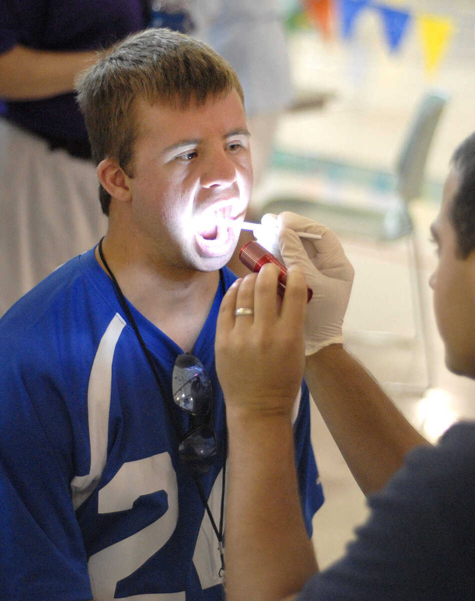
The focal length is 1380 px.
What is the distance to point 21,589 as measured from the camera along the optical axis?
2.04m

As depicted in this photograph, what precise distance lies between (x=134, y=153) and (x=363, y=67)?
14.9 meters

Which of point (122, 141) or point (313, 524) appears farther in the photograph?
point (313, 524)

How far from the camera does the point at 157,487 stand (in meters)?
2.28

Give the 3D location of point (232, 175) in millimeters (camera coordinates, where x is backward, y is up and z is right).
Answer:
(-2334, 211, -8)

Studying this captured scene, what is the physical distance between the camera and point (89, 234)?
3.85 metres

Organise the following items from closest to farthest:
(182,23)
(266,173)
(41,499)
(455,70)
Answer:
(41,499)
(182,23)
(266,173)
(455,70)

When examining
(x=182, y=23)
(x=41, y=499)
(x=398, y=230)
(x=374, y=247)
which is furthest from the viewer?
(x=374, y=247)

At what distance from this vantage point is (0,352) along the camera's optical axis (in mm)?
2131

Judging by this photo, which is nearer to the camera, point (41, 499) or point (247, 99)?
point (41, 499)

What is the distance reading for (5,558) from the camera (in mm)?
2051

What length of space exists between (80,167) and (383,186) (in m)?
7.07

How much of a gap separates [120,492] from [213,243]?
0.48 m

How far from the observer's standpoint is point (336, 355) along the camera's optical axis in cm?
253

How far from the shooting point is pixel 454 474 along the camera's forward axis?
1.42m

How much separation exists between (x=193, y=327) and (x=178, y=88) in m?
0.47

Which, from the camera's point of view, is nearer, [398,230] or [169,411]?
[169,411]

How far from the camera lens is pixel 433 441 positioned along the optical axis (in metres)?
5.05

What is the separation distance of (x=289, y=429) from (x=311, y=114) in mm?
11973

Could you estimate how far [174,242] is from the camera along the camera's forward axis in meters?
2.40

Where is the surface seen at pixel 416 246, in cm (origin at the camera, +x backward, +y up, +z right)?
(-615, 24, 80)

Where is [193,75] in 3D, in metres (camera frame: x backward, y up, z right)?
(-2.28, 0.37, -0.07)

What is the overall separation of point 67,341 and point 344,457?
0.51 meters
